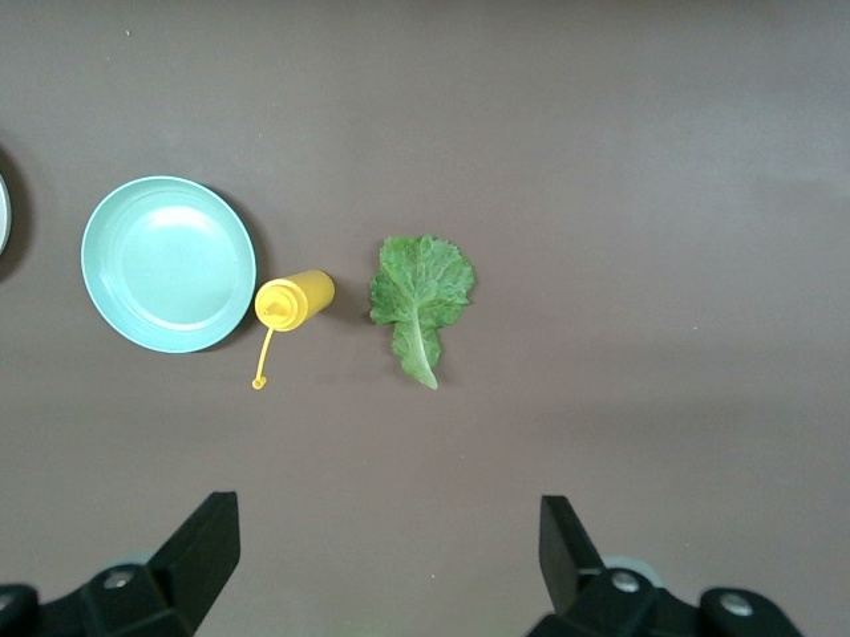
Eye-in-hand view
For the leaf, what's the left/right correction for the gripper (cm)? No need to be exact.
right by 1 cm
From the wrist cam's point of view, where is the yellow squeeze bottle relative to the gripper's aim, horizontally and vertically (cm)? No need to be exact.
left by 11 cm and up by 4 cm
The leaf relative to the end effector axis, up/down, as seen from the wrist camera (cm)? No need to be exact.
up by 5 cm
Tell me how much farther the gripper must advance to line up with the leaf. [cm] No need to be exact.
42 cm
